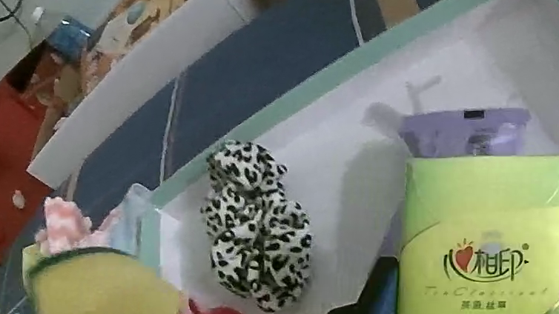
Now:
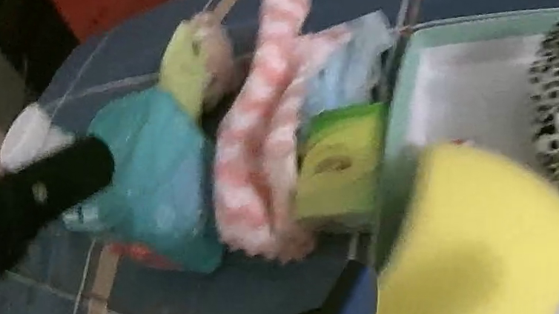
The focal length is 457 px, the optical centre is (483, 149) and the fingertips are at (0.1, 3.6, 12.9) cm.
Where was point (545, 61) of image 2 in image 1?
[214, 193]
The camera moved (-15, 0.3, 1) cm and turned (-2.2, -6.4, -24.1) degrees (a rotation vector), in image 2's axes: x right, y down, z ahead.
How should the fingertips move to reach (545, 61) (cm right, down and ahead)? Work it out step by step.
In image 1: (214, 193)
Lens distortion: too large to triangulate
Estimated depth ≈ 22.3 cm
Right of the camera = (x - centre x) * depth / focal length = (545 - 483) * 22.3 / 457 = 3.0 cm
Down from the camera = (y - centre y) * depth / focal length = (61 - 149) * 22.3 / 457 = -4.3 cm
From the fingertips = (right, down, depth) - fingertips = (3.0, -4.3, 22.3) - (0.1, 3.6, 12.9) = (2.9, -7.9, 9.4) cm
Would the fingertips close on that exact spot? no
